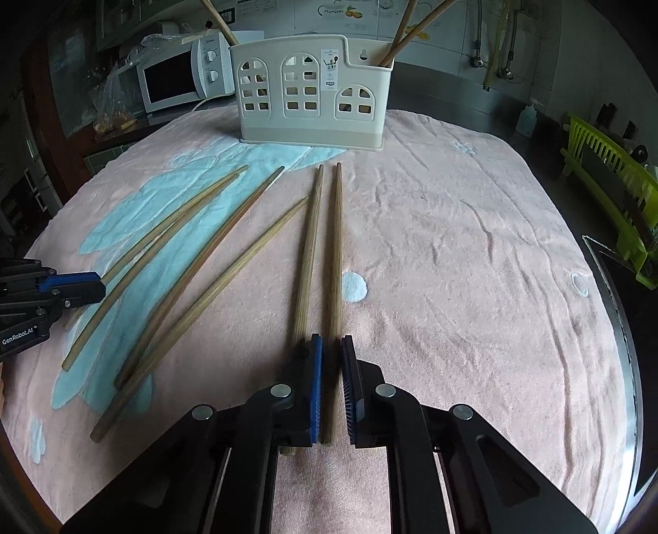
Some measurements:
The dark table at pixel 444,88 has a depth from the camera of 27.4 in.
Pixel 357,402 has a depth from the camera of 3.0 in.
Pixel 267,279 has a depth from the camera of 6.1 in.
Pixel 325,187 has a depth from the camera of 8.6 in.
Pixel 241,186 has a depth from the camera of 8.7 in.
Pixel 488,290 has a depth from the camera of 5.9 in.
